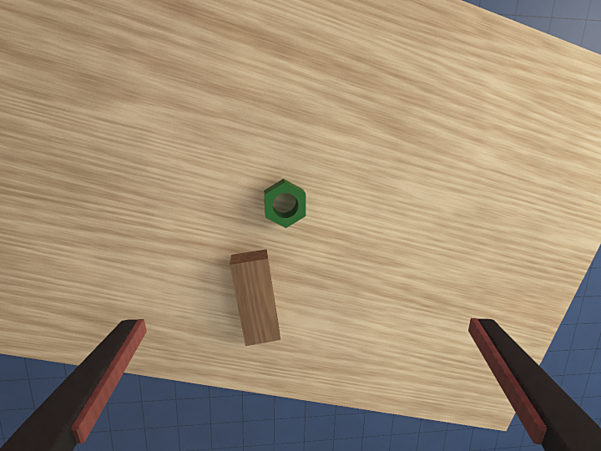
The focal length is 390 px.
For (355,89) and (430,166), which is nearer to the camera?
(355,89)

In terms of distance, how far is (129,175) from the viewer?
243 millimetres

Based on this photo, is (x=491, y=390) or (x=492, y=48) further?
(x=491, y=390)

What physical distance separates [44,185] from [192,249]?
9.5cm

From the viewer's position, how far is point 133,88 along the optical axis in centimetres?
23.0

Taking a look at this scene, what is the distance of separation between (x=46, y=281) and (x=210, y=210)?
11.6 cm

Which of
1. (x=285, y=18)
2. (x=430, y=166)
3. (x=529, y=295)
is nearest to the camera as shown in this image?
(x=285, y=18)

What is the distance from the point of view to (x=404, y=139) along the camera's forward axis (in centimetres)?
25.8

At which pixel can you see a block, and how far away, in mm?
[255,296], 258 mm

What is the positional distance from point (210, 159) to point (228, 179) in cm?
1.6

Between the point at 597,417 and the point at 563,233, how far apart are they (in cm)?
19.2

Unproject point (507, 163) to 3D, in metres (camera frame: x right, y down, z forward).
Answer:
(0.142, -0.043, 0.272)

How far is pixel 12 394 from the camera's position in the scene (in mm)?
278

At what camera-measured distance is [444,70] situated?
9.78 inches

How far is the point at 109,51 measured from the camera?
0.730 feet

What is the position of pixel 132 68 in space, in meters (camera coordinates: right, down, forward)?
(-0.097, -0.090, 0.226)

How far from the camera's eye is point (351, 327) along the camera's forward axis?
294 millimetres

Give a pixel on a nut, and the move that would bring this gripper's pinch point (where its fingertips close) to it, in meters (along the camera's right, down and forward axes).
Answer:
(290, 215), offset (-0.008, -0.032, 0.152)

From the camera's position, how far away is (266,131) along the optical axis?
0.806ft
